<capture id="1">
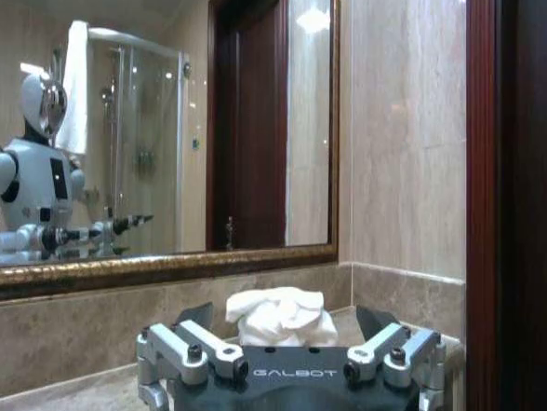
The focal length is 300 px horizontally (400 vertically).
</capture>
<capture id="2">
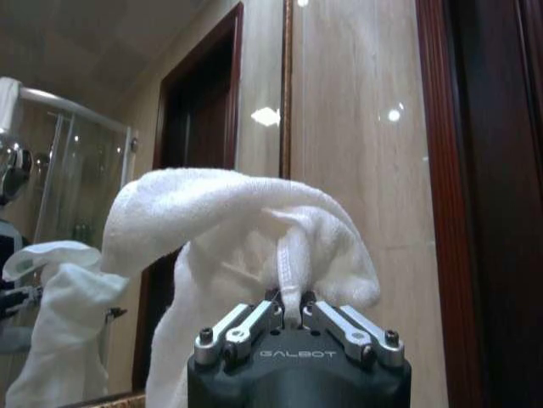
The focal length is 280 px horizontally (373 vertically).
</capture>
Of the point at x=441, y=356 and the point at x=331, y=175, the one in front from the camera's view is the point at x=441, y=356.
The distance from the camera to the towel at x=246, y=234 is 20.1 cm.
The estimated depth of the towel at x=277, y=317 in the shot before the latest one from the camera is 64.3 cm.
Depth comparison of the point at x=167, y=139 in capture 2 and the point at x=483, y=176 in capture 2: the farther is the point at x=167, y=139 in capture 2.
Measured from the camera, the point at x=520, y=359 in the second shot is 57.5 cm away.
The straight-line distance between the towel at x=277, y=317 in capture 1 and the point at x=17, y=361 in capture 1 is 45.6 cm.
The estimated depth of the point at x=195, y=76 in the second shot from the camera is 150.2 cm.
